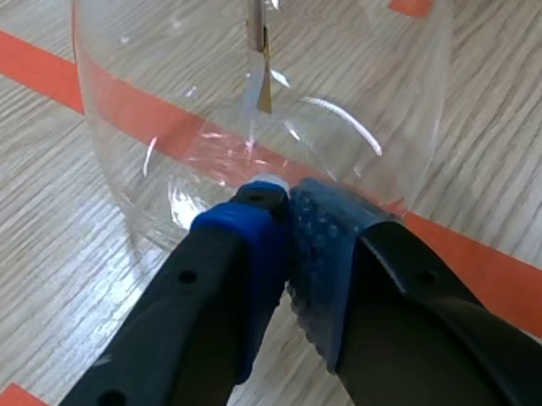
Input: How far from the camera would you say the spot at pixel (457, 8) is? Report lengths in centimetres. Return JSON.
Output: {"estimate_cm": 25.6}
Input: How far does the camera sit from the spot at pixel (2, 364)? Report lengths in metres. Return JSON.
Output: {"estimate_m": 0.159}
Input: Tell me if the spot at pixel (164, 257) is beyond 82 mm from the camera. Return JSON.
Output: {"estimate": true}
